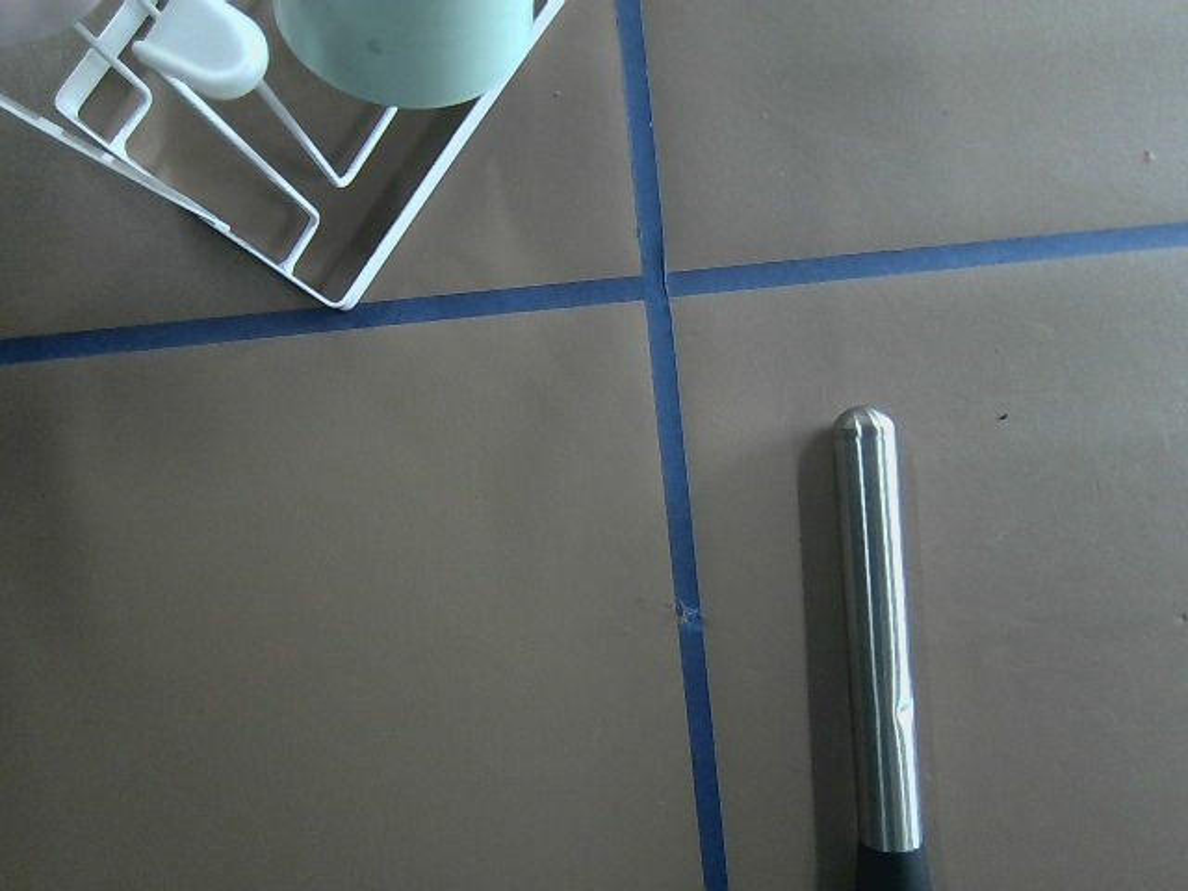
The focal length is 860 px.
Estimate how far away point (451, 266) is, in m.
0.340
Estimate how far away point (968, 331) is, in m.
0.349
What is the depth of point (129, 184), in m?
0.335
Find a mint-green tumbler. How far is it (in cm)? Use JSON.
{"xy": [411, 54], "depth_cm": 23.1}
